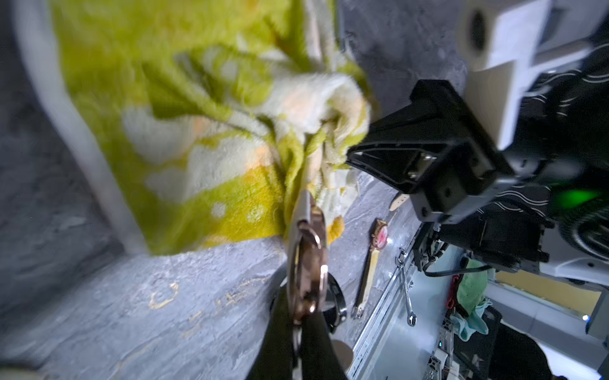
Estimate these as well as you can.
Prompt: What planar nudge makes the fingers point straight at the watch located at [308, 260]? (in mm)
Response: Go 2 mm to the right and 35 mm up.

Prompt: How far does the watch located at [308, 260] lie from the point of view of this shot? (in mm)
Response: The watch located at [308, 260] sits about 70 mm away.

